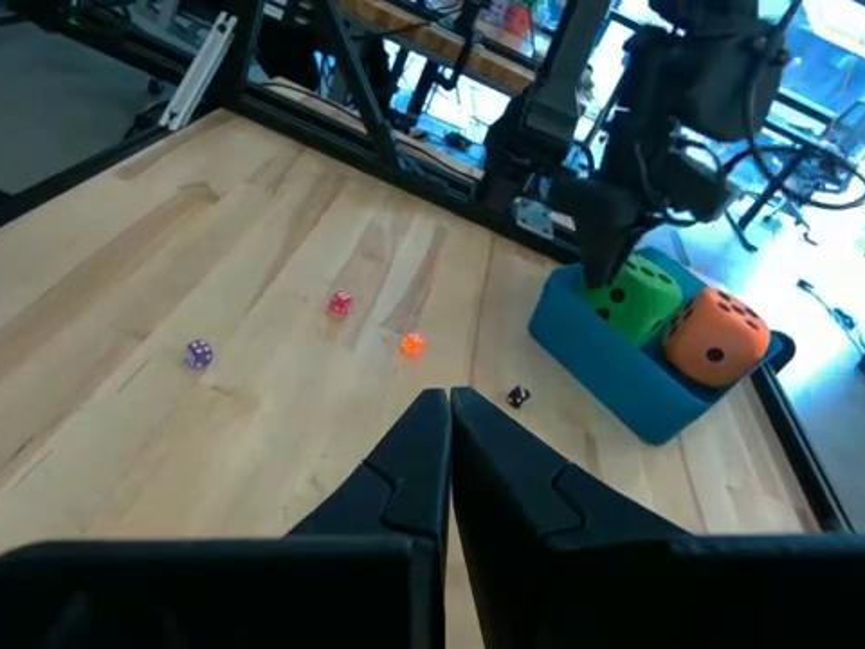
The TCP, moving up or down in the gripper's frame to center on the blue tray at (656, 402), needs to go 18.7 centimeters down.
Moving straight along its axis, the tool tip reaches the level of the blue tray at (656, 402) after 34.9 centimeters.
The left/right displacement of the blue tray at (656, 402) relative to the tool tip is 20.6 centimeters to the right.
